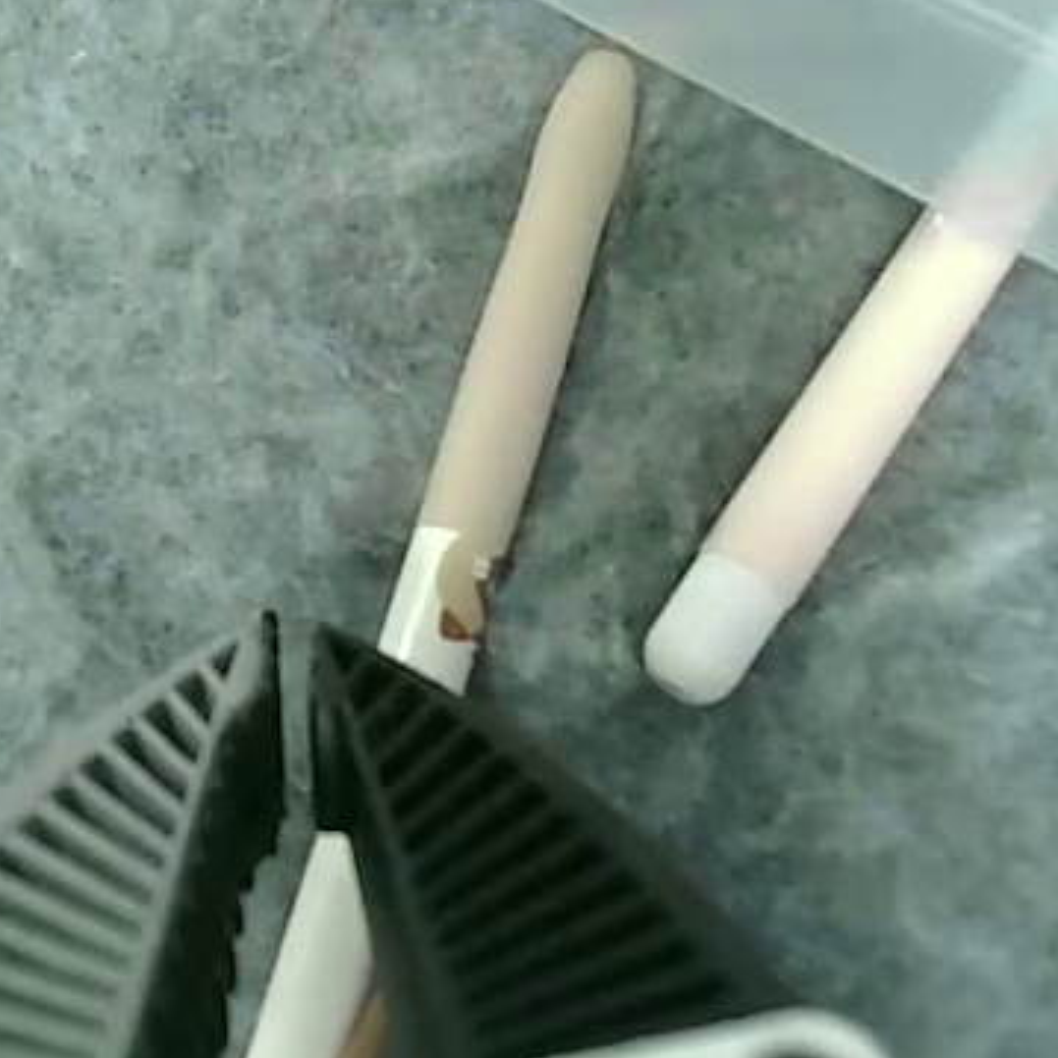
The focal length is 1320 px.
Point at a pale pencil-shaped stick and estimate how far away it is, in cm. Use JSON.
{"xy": [767, 546], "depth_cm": 14.8}
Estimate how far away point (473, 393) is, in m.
0.156
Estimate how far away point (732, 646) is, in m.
0.148
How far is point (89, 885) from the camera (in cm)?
9.7
